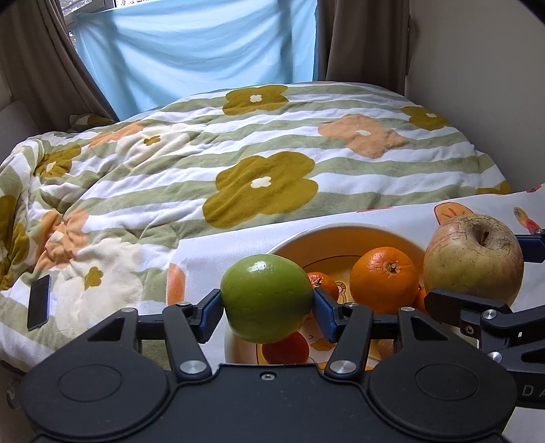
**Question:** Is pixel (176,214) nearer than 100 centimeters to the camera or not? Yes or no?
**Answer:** yes

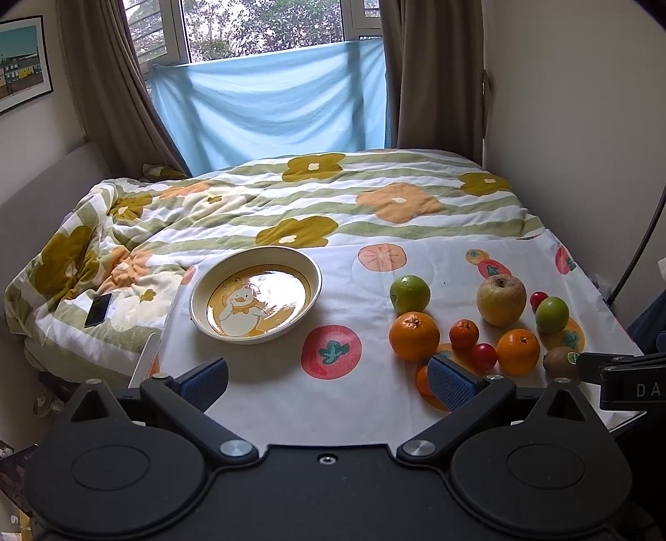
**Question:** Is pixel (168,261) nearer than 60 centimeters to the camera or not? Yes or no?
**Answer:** no

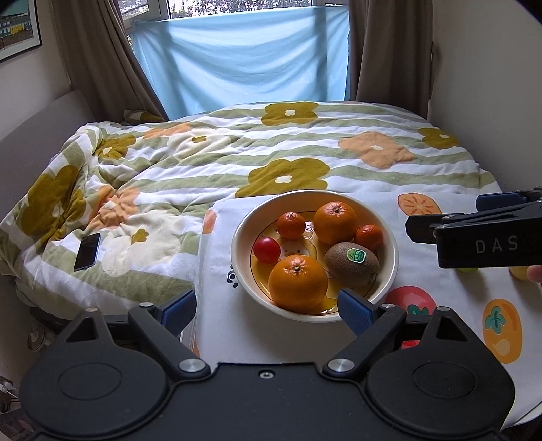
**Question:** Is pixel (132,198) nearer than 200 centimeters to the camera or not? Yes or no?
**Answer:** yes

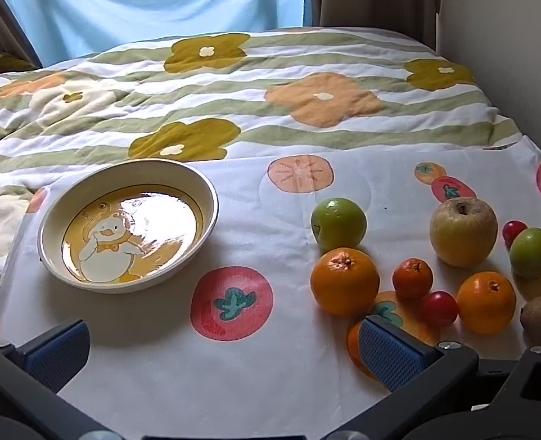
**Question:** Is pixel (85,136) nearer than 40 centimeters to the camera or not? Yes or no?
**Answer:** no

